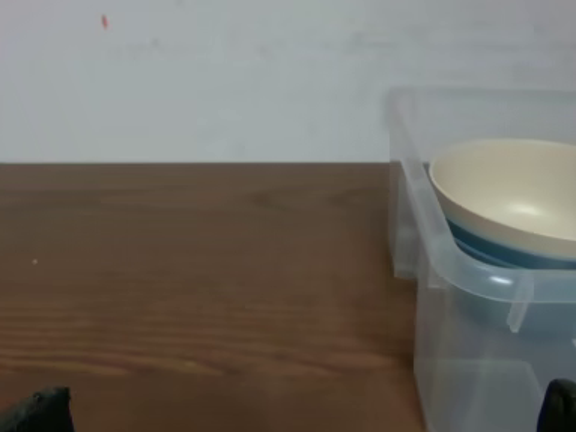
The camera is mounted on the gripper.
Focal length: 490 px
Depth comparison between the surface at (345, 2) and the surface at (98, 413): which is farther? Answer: surface at (345, 2)
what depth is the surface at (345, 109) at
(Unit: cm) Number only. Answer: 58.6
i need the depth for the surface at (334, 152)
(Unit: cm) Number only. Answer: 61.3
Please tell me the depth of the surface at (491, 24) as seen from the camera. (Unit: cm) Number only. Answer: 53.5
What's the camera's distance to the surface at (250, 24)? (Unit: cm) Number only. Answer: 54.2
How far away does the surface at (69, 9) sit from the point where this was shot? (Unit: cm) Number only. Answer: 53.9
